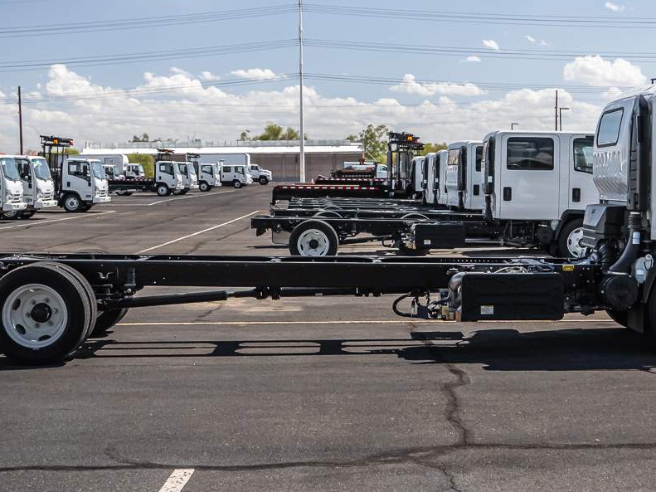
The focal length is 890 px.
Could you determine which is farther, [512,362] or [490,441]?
[512,362]

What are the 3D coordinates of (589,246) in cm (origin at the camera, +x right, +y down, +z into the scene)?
(273, 1, 919)

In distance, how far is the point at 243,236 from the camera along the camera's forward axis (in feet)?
78.7

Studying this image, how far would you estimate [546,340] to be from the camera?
30.0ft

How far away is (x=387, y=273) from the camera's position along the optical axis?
8.48 metres

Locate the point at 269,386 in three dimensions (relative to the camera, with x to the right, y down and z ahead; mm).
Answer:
(-475, 1137, 7290)

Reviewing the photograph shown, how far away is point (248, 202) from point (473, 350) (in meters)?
38.1

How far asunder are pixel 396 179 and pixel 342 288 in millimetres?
24680

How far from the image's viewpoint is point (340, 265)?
27.5 ft

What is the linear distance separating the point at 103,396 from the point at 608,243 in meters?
5.00

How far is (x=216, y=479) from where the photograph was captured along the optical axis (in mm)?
5135

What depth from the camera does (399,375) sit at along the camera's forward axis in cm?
759

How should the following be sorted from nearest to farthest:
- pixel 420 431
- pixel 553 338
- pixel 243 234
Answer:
pixel 420 431, pixel 553 338, pixel 243 234

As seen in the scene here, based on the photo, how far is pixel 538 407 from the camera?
6515mm

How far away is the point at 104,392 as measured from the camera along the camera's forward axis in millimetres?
7189

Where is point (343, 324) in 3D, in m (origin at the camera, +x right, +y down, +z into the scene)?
(0.18, 0.91, 10.28)

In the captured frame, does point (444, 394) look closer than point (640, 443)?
No

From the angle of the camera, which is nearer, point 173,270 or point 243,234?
point 173,270

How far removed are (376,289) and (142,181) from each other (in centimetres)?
5591

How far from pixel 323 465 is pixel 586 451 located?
5.38ft

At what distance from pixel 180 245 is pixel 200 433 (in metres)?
15.7

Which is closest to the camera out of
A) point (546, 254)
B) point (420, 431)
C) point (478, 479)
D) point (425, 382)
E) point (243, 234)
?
point (478, 479)

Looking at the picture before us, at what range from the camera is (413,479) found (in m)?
5.06
